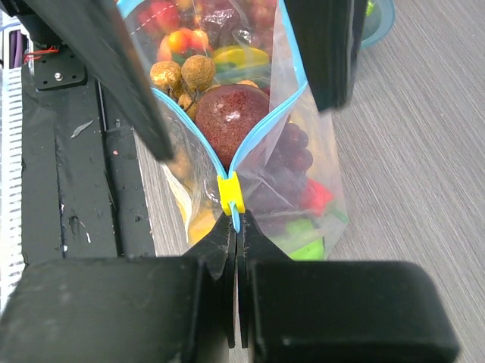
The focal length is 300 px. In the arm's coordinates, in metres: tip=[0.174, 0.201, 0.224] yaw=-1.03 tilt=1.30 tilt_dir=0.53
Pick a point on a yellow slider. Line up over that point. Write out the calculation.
Yellow slider: pixel (231, 194)
Spot straight below the gripper: (238, 217)
Gap right in the picture: about -0.004 m
Gap up in the picture: about -0.002 m
Picture right, in the arm's axes = (cos(yaw), sin(yaw)) = (cos(-1.03), sin(-1.03)) = (0.515, -0.857)
Picture up, in the arm's axes = (-sin(yaw), cos(yaw)) = (0.857, 0.515)
Move = gap right * picture right + gap up * picture up = -0.004 * (0.515, -0.857) + (-0.002) * (0.857, 0.515) = (-0.004, 0.002) m
Goal = tip + move = (0.174, 0.201) + (-0.004, 0.002) = (0.170, 0.203) m
Distance to move = sqrt((-0.004)^2 + 0.002^2) = 0.004 m
Already lined up (within 0.02 m)? 0.004 < 0.02, so yes
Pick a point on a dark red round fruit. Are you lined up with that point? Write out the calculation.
Dark red round fruit: pixel (231, 114)
Spot straight below the gripper: (238, 217)
Gap right in the picture: about -0.005 m
Gap up in the picture: about 0.073 m
Picture right, in the arm's axes = (cos(yaw), sin(yaw)) = (cos(-1.03), sin(-1.03)) = (0.515, -0.857)
Picture up, in the arm's axes = (-sin(yaw), cos(yaw)) = (0.857, 0.515)
Move = gap right * picture right + gap up * picture up = -0.005 * (0.515, -0.857) + 0.073 * (0.857, 0.515) = (0.060, 0.042) m
Goal = tip + move = (0.174, 0.201) + (0.060, 0.042) = (0.234, 0.243) m
Distance to move = sqrt(0.060^2 + 0.042^2) = 0.073 m
Lined up (within 0.02 m)? 0.073 >= 0.02, so no
